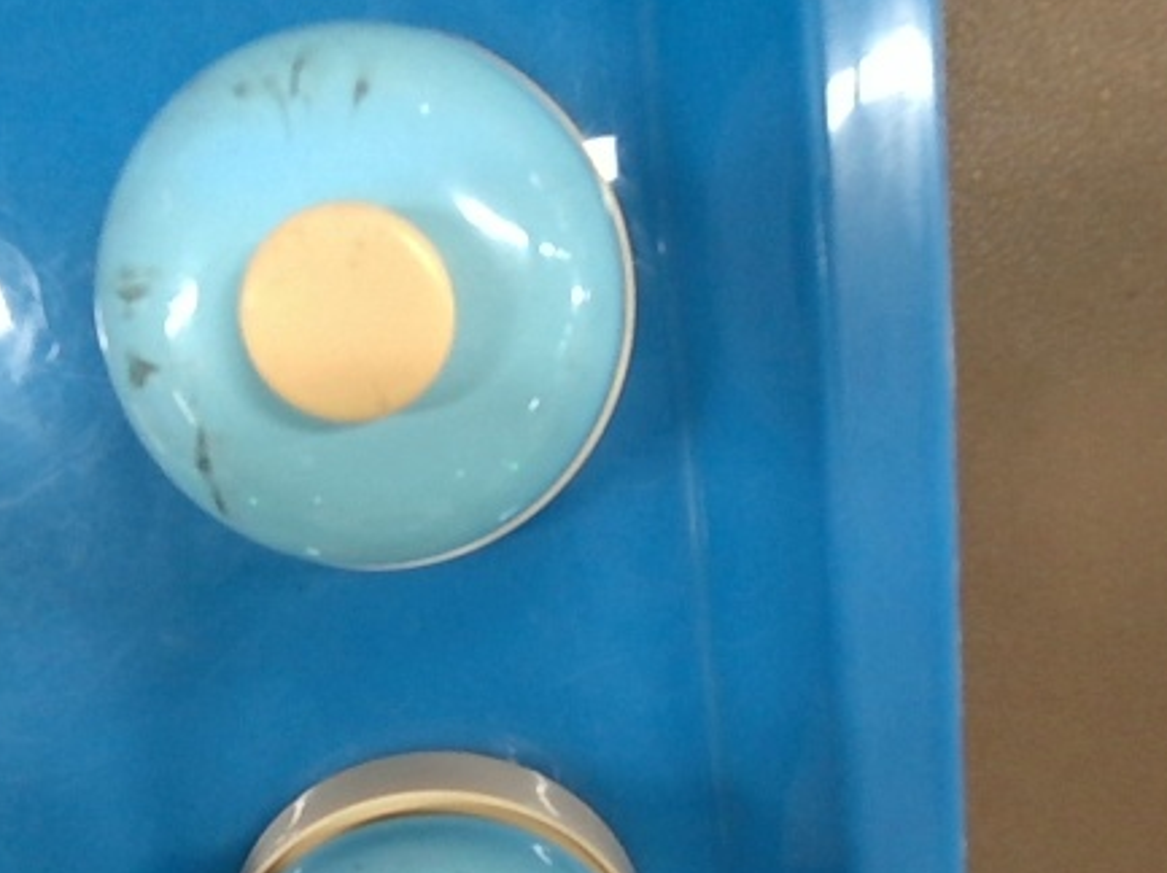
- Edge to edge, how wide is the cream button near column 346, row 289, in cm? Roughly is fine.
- 2 cm
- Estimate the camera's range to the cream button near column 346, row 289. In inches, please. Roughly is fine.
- 4 in
